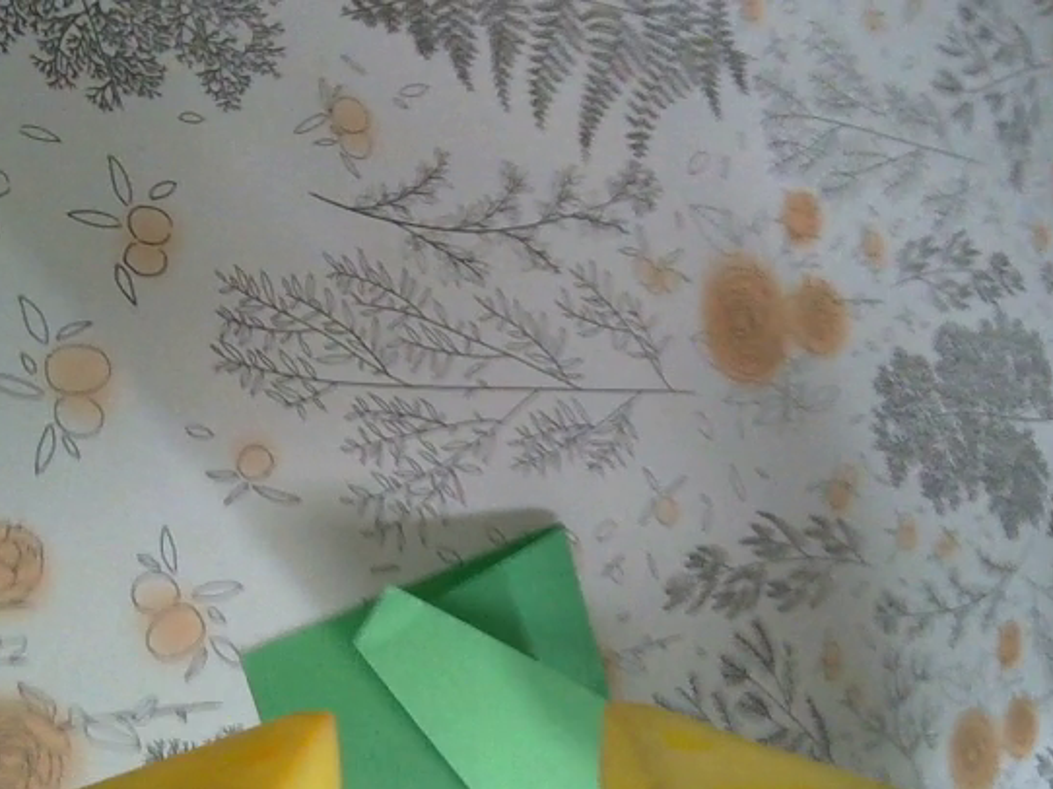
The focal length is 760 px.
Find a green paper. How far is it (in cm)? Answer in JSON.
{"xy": [508, 720], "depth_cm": 19.7}
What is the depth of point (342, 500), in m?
0.19
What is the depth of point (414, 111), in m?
0.21
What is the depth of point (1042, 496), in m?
0.37
